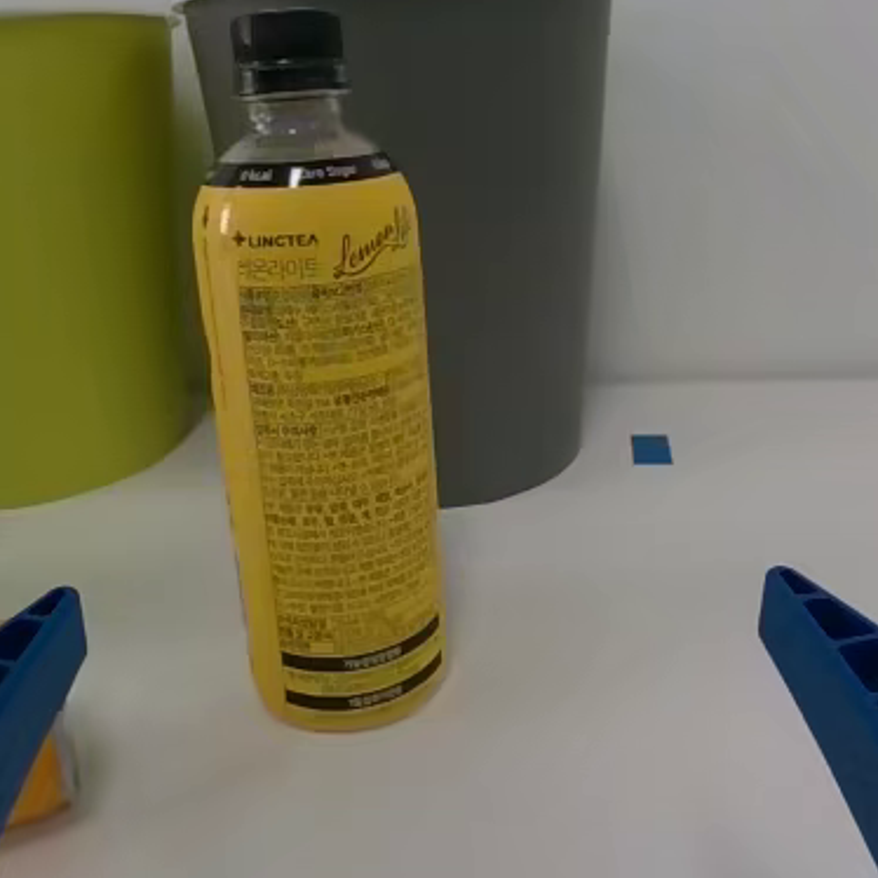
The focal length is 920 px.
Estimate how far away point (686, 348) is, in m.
0.56
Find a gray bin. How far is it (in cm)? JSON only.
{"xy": [489, 221], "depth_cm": 37.9}
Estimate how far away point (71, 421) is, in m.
0.45
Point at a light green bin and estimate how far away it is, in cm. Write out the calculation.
Location: (19, 252)
Edge pixels: (23, 14), (38, 502)
Size in the image = √((38 - 23)² + (502 - 14)²) = 488 px
True size ≈ 22.8 cm
Distance = focal length · true size / size in the image = 920 · 22.8 / 488 = 43.0 cm
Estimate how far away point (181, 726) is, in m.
0.28
